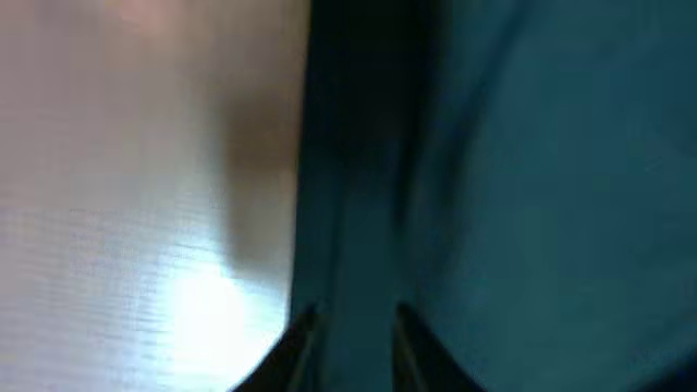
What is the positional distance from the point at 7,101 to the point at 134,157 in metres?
0.044

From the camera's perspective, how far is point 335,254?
0.152 metres

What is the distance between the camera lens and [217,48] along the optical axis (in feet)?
0.445

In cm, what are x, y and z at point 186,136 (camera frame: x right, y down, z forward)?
(-6.4, -2.3, 13.6)

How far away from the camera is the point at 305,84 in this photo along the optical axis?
0.471 ft

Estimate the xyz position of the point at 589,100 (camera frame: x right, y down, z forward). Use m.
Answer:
(0.112, -0.045, 0.165)

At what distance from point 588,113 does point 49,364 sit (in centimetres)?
25.2

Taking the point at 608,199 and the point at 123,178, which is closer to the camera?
the point at 123,178

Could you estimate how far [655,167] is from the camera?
175 mm

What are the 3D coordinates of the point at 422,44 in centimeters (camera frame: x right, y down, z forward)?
(3.0, -6.4, 14.8)

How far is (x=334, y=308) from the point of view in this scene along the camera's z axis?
0.154m

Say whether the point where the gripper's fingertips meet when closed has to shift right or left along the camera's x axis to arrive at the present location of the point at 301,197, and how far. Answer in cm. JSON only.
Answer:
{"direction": "left", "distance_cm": 2.0}

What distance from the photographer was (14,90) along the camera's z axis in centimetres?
12.4

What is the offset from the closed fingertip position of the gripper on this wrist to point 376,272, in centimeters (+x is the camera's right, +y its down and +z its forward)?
(1.2, 0.0, 6.0)

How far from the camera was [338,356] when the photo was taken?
157 millimetres

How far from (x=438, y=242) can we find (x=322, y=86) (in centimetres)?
8.4

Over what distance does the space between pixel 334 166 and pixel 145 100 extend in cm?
7.6

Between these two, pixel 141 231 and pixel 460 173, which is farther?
pixel 460 173

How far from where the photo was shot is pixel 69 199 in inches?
5.12

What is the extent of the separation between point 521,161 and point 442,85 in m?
0.051

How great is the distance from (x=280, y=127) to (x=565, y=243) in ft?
0.477

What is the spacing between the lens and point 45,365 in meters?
0.134

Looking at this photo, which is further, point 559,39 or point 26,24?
point 559,39

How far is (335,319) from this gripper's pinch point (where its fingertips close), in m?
0.063

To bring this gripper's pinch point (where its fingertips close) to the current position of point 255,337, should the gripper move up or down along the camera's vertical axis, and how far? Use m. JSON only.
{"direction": "down", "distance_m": 0.026}
